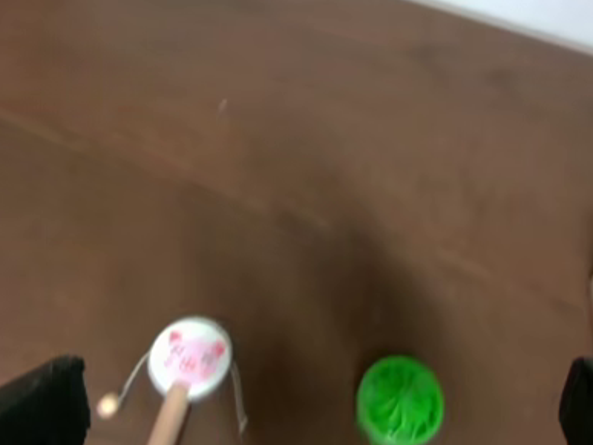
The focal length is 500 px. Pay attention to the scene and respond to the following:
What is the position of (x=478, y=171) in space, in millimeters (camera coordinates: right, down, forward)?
(162, -46, 434)

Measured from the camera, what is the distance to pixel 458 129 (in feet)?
1.51

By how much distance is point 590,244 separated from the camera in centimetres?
40.0

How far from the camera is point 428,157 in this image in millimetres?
437

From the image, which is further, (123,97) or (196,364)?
(123,97)

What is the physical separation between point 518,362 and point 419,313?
75 mm

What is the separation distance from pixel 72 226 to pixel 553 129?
43.6cm

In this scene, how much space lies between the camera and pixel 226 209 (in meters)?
0.39

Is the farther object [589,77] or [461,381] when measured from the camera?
[589,77]

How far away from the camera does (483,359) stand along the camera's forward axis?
0.34 meters

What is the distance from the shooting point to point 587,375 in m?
0.08

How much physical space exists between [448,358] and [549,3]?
0.41m

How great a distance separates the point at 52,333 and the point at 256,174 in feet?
0.61

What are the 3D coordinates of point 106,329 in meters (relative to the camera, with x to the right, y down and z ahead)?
(-0.124, 0.070, 0.333)

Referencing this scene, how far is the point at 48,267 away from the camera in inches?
13.89

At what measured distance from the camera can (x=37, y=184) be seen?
38.9cm

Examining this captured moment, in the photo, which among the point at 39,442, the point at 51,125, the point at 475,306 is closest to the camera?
the point at 39,442

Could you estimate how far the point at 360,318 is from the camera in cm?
35.1

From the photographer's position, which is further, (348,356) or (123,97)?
(123,97)

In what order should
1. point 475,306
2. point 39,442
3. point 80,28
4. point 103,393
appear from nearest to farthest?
point 39,442 < point 103,393 < point 475,306 < point 80,28

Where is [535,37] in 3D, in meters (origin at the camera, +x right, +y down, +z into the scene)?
(0.273, -0.211, 0.549)

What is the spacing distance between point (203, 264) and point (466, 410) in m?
0.20

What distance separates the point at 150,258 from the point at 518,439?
0.28m
